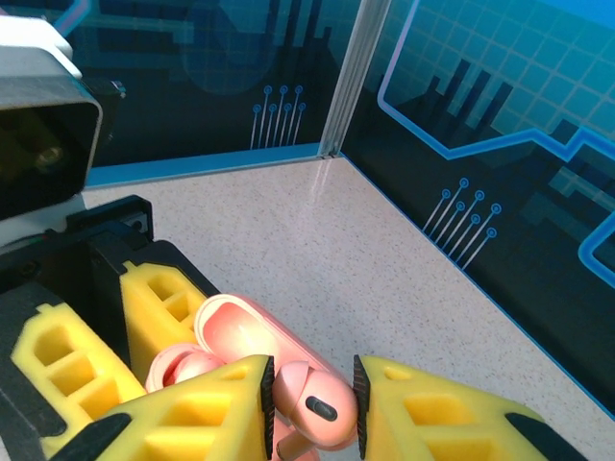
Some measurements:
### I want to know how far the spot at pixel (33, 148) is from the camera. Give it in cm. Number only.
10.0

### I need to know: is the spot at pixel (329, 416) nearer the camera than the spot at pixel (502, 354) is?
yep

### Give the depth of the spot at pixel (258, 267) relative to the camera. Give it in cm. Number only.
57.4

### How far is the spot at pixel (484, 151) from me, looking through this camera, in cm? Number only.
63.0

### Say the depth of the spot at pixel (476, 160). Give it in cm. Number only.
64.6

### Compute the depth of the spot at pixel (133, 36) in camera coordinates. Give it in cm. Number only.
56.1

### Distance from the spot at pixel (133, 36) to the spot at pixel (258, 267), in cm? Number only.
39.5

